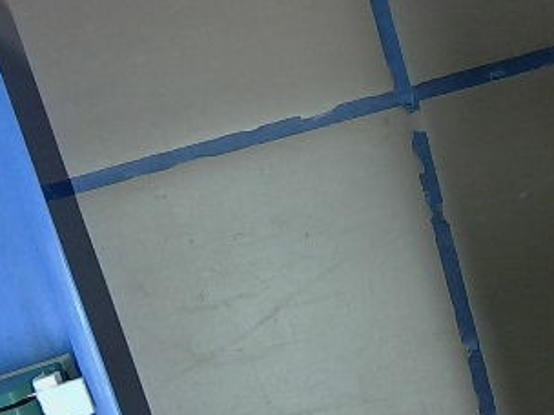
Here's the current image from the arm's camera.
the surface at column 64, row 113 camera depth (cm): 51.2
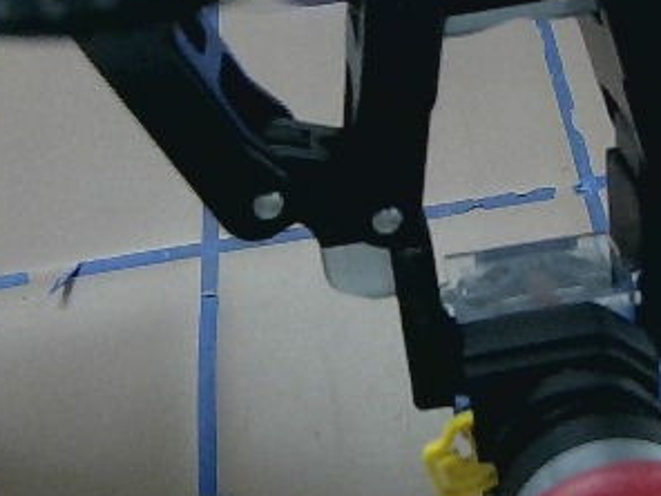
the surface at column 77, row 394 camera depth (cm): 62.0
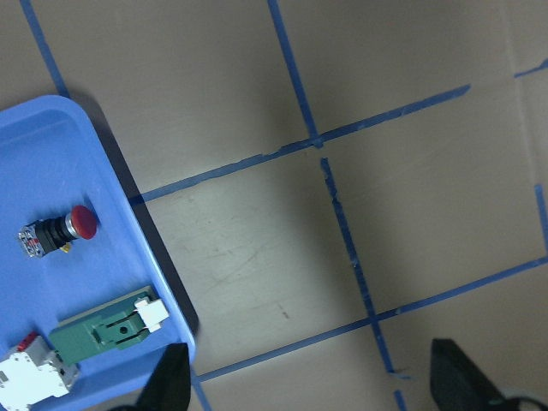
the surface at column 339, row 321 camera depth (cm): 49.9
